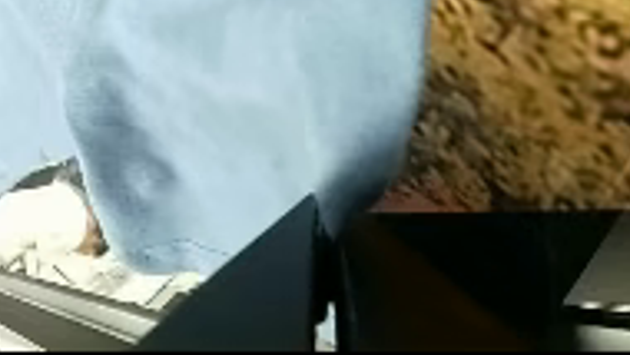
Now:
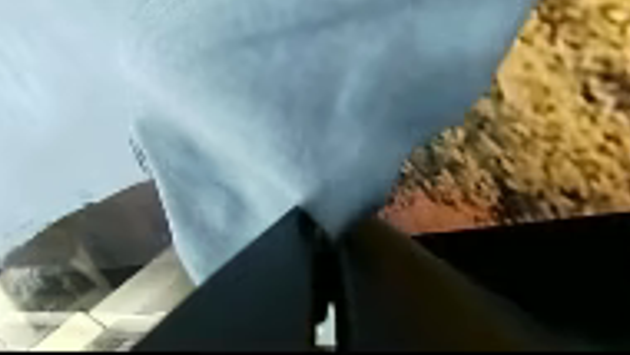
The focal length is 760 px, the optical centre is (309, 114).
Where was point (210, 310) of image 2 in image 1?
on the gripper
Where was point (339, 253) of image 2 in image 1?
on the gripper
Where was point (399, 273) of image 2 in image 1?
on the gripper
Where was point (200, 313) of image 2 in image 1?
on the gripper
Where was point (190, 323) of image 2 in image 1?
on the gripper
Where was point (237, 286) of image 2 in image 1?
on the gripper
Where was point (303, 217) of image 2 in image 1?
on the gripper
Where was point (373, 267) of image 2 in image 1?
on the gripper
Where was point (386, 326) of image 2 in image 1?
on the gripper
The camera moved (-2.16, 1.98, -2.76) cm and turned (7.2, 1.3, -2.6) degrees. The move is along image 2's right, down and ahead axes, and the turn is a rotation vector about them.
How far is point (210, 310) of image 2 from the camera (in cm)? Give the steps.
In image 1: it moves with the camera, so can't triangulate
Estimated depth ≈ 10.8 cm
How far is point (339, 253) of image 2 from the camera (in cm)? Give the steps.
In image 1: it moves with the camera, so can't triangulate
Estimated depth ≈ 13.7 cm
